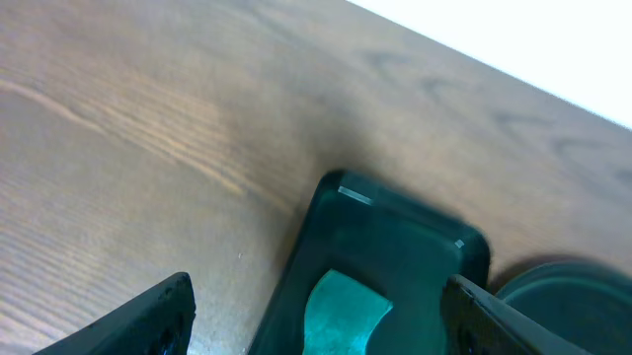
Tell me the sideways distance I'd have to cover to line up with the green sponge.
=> Right: 2.5cm
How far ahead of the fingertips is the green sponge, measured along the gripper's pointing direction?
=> 12.9cm
